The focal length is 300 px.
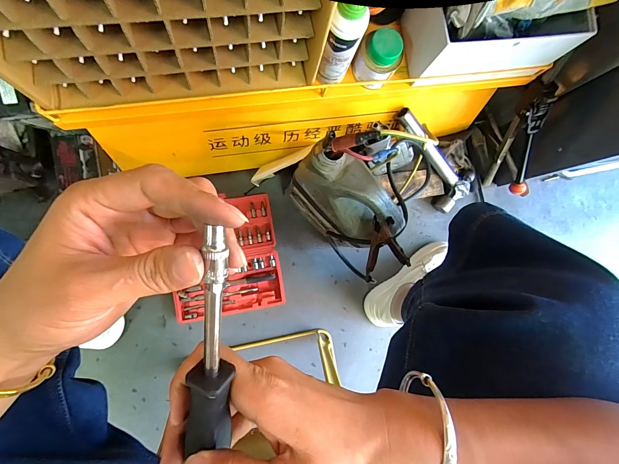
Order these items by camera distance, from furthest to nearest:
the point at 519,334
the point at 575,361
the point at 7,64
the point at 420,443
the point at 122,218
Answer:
the point at 7,64, the point at 519,334, the point at 575,361, the point at 420,443, the point at 122,218

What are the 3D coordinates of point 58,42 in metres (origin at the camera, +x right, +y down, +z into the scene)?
(-0.284, -0.215, 0.343)

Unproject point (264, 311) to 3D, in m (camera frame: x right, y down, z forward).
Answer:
(-0.107, 0.187, 0.715)

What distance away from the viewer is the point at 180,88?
454 mm

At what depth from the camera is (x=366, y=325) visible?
744 millimetres

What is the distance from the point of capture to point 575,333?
0.767 ft

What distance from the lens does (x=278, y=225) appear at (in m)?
0.718

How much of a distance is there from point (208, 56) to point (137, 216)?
1.158 feet

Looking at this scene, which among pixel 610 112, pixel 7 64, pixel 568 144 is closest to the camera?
pixel 7 64

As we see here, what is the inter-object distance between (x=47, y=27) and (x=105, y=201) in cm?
33.5

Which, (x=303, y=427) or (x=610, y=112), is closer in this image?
(x=303, y=427)

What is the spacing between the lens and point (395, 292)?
2.192 feet

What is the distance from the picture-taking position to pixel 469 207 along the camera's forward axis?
1.551 ft

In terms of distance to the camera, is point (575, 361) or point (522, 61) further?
point (522, 61)

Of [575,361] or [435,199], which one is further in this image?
[435,199]

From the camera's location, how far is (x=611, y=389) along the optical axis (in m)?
0.220

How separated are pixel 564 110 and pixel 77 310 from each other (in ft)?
2.879

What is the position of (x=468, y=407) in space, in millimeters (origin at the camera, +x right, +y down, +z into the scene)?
(104, 115, 198)

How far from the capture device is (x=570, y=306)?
0.245 m

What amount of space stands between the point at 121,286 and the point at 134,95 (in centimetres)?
42.1

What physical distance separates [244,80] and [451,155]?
0.518 m

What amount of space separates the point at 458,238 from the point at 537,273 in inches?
7.22

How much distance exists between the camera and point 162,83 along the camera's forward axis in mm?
445
